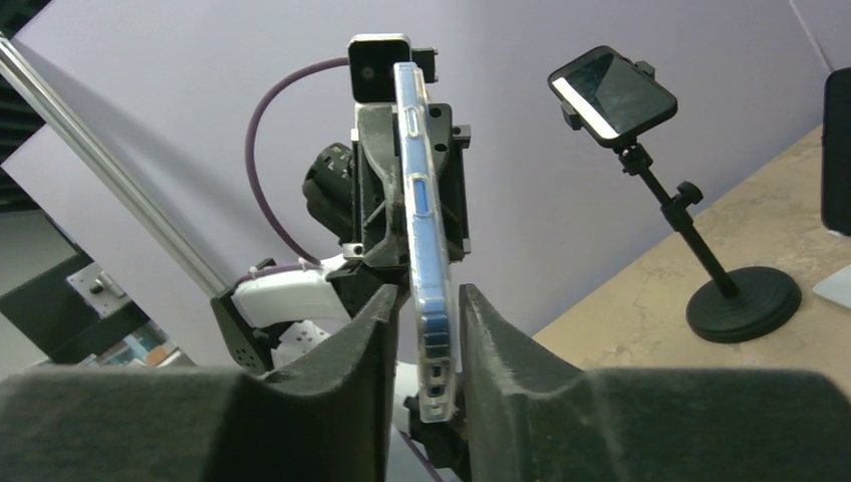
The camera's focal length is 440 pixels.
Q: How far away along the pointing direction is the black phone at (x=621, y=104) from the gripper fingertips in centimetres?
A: Roughly 28.3 cm.
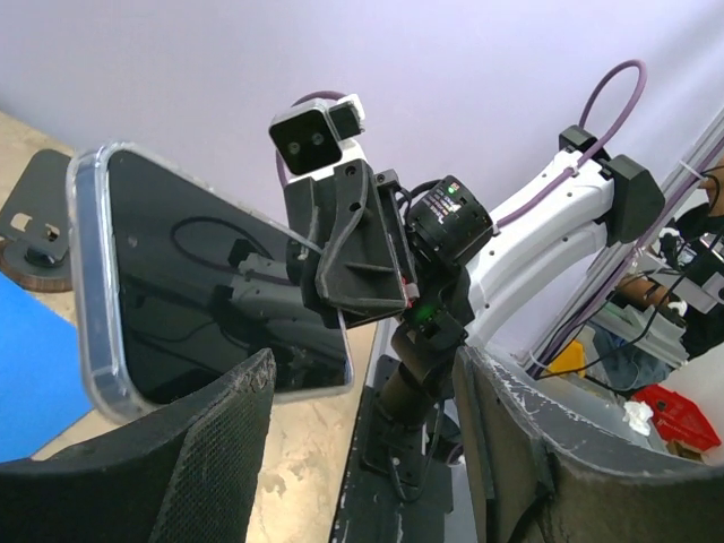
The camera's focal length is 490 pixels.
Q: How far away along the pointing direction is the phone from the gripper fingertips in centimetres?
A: Roughly 0.5 cm.
